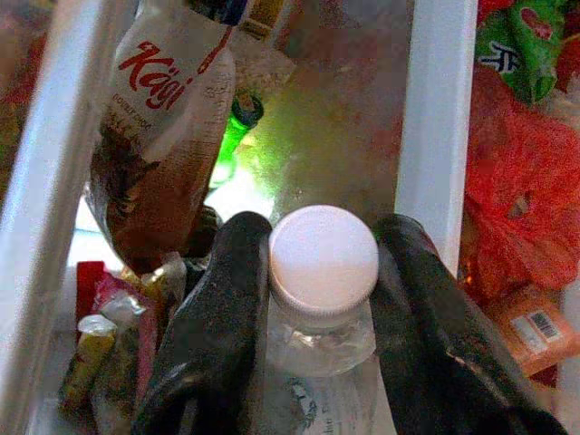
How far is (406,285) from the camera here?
0.234ft

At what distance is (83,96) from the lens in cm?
8.9

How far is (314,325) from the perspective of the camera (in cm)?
8.6

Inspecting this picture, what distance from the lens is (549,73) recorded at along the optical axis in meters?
0.25

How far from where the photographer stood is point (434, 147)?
166mm

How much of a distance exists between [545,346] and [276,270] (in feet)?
0.94

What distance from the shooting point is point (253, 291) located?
67 mm

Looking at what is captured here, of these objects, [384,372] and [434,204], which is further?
[434,204]

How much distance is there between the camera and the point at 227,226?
9.0cm

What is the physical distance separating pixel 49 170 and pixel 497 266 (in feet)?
0.98

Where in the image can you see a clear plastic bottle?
(317,362)

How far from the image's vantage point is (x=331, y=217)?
0.287 ft

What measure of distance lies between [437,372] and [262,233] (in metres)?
0.05

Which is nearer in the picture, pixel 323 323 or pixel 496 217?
pixel 323 323

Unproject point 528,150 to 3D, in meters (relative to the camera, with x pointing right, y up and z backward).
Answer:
(0.168, 0.047, -0.261)

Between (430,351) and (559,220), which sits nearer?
(430,351)

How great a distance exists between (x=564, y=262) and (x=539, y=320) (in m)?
0.05

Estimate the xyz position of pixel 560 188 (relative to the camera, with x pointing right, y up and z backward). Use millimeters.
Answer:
(193, 20, -265)
